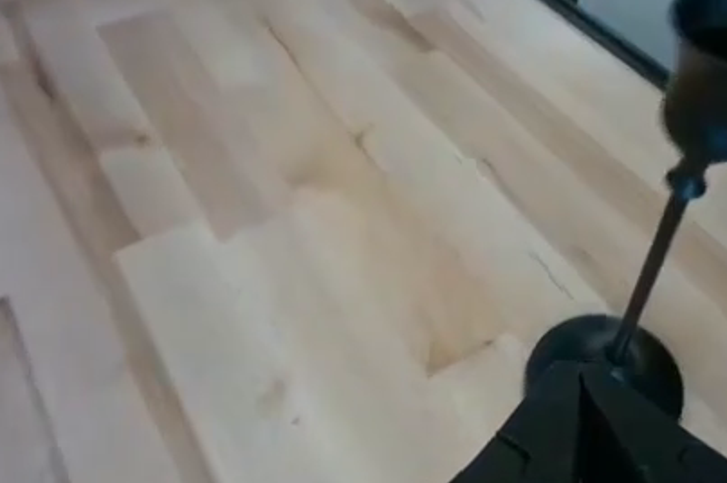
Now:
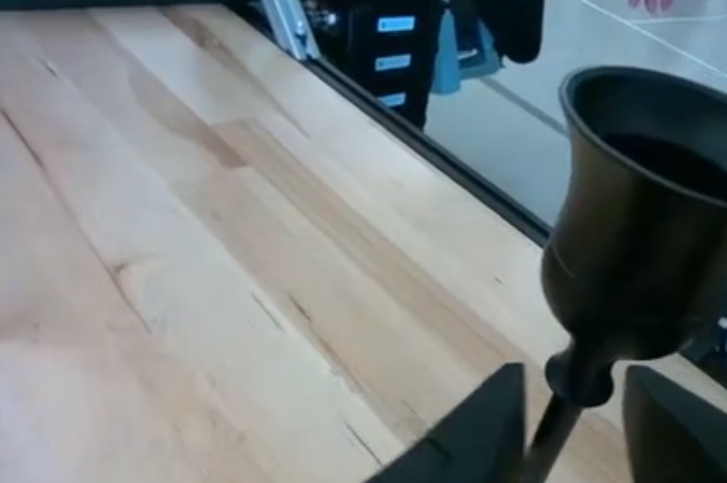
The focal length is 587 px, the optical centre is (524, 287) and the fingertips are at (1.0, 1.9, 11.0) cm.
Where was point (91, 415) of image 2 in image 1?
[361, 236]
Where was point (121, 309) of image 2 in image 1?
[368, 166]
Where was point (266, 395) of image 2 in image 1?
[471, 228]
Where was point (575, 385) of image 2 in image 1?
[681, 189]
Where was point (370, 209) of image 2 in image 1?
[536, 80]
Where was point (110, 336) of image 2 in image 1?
[363, 184]
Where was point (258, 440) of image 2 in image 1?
[468, 256]
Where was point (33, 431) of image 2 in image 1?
[329, 244]
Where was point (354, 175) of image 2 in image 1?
[521, 50]
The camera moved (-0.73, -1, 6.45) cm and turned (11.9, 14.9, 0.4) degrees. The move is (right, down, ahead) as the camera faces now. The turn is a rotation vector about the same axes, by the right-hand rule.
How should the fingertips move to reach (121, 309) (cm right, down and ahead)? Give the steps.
In image 1: (368, 166)
Lens distortion: small
Without the rotation = (368, 166) rotated by (-11.9, -14.9, -0.4) degrees = (193, 286)
Shift in x = 193 − 121 = 72 px
Pixels from centre = 193 − 524 = -331 px
Depth = (focal length × move right − pixels from centre × move ahead) ÷ shift = (587 × (-0.73) − (-331) × 6.45) ÷ 72 = (-428.51 − (-2134.95)) ÷ 72 = 1706.44 ÷ 72 = 23.7 cm
Right of the camera ≈ -16.5 cm
Down from the camera ≈ 0.9 cm
Offset = (right, down, depth) − fingertips = (-16.5, 0.9, 23.7) − (1.0, 1.9, 11.0) = (-17.5, -1.0, 12.7) cm
Between the fingers? no
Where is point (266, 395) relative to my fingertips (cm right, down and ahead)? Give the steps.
In image 1: (471, 228)
Lens distortion: small
Without the rotation = (471, 228) rotated by (-11.9, -14.9, -0.4) degrees = (309, 352)
Shift in x = 309 − 266 = 43 px
Pixels from centre = 309 − 524 = -215 px
Depth = (focal length × move right − pixels from centre × move ahead) ÷ shift = (587 × (-0.73) − (-215) × 6.45) ÷ 43 = (-428.51 − (-1386.75)) ÷ 43 = 958.24 ÷ 43 = 22.3 cm
Right of the camera = (x − centre x) × depth ÷ focal length = (266 − 524) × 22.3 ÷ 587 = -9.8 cm
Down from the camera = (y − centre y) × depth ÷ focal length = (395 − 287) × 22.3 ÷ 587 = 4.1 cm
Offset = (right, down, depth) − fingertips = (-9.8, 4.1, 22.3) − (1.0, 1.9, 11.0) = (-10.8, 2.2, 11.3) cm
Between the fingers? no
